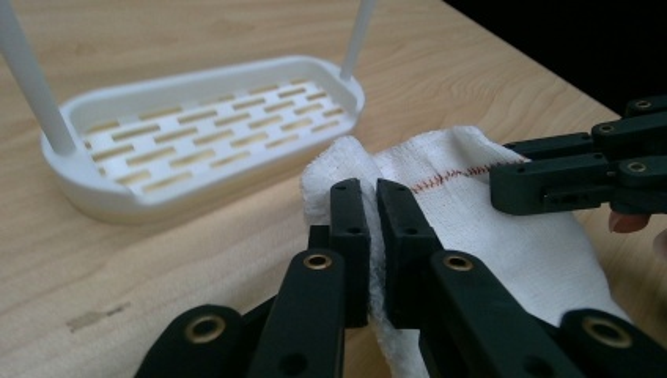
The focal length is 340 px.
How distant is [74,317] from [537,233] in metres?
0.180

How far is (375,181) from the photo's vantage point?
0.124m

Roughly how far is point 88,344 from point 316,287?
106 mm

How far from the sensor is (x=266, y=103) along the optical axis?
207 mm

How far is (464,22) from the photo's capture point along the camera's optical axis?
42.4 cm

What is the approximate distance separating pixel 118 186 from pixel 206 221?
4.0cm

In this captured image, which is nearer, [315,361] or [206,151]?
[315,361]

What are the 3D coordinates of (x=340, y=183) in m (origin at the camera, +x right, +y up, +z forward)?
(0.002, 0.002, 0.110)

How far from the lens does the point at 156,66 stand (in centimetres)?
22.4

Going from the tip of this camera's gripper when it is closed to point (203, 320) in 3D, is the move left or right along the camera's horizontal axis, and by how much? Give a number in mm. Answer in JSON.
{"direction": "left", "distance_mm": 32}

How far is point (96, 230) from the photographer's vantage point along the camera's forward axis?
14.4 centimetres

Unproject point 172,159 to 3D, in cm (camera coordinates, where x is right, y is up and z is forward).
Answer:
(-7.7, 1.4, 16.3)

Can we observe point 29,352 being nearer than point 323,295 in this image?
No

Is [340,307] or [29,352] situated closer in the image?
[340,307]

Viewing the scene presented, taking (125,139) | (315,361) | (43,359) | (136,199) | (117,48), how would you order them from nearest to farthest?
(315,361)
(43,359)
(136,199)
(125,139)
(117,48)

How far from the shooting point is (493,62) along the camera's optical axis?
1.199ft

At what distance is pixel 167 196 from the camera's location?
145mm

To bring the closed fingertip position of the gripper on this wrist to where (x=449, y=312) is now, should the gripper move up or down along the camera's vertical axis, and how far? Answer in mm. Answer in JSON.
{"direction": "down", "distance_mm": 19}

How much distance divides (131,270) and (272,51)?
0.648ft

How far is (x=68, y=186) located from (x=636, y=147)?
0.227 metres

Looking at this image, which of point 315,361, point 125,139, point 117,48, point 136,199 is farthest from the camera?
point 117,48

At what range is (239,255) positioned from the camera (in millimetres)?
153

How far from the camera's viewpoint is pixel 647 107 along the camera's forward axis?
0.469 feet

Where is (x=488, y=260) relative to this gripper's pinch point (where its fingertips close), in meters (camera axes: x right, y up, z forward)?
(0.049, -0.025, 0.018)

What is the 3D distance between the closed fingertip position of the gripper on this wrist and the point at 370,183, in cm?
1.3

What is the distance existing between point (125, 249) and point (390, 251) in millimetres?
118

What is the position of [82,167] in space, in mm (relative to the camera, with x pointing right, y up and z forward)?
(-99, 9, 133)
